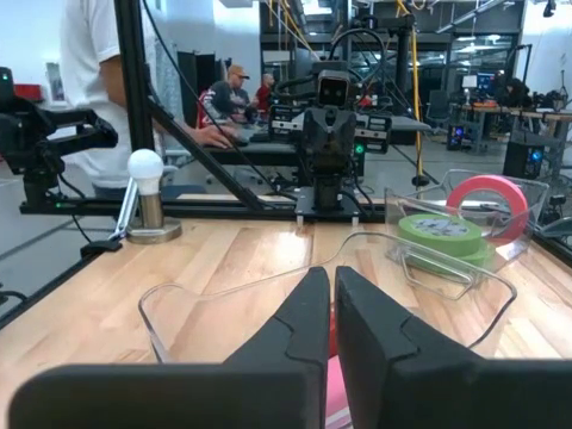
Q1. Depth to the spot at 35,33, please.
A1. 5.16 meters

Q2. So how much further back is the spot at 261,151 than the spot at 76,199, then?
A2. 0.43 meters

Q3. Not the pixel distance, the real one: how far is the spot at 489,117 from the spot at 319,286?
A3. 6.47 meters

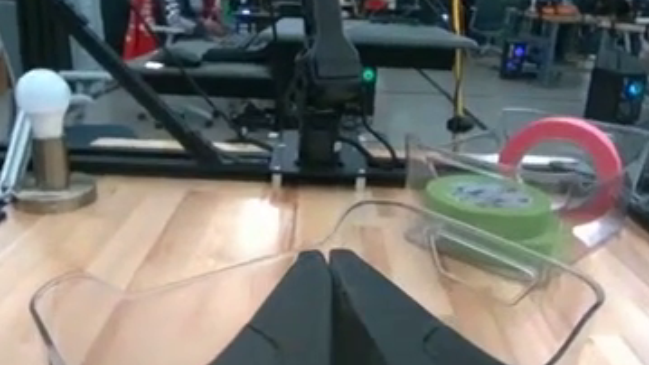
Q4. Depth to the spot at 631,304, please.
A4. 0.52 meters

Q5. So how much further back is the spot at 548,67 than the spot at 637,158, then?
A5. 5.20 meters

Q6. Not the pixel distance, the real one: how far is the spot at 411,282 from the spot at 637,158?
A6. 0.31 meters

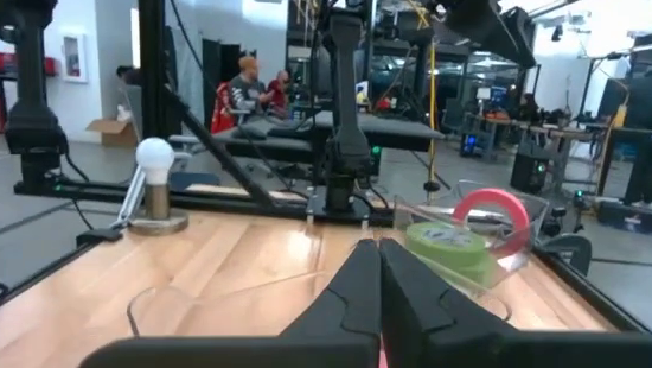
Q7. Depth to the spot at 484,95, please.
A7. 5.74 meters

Q8. So how much further back is the spot at 639,228 than the spot at 115,267, then?
A8. 3.18 meters

Q9. Not the pixel distance, the real one: how far is the spot at 484,95 from the spot at 631,285?
A9. 3.82 meters

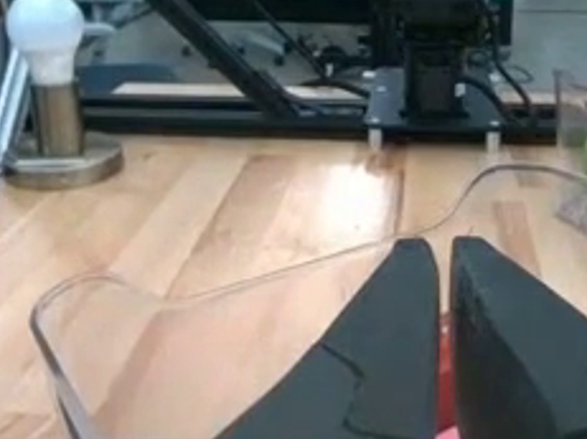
Q10. Depth to the spot at 377,82, please.
A10. 0.83 meters

Q11. Not the pixel distance, the real one: how far is the spot at 148,326 from the spot at 504,201?
A11. 0.29 meters

